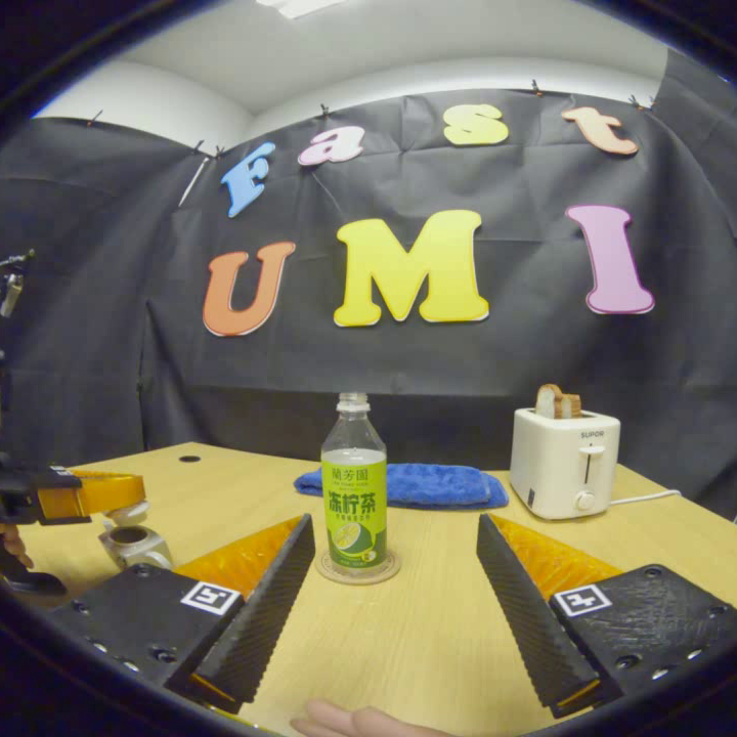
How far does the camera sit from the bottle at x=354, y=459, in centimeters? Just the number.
27.1
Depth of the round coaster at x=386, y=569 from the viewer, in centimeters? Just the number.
29.1
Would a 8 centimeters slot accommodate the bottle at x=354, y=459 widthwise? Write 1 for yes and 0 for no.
1
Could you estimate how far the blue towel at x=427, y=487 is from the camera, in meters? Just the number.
0.491
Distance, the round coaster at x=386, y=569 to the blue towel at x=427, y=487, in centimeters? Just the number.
21.1
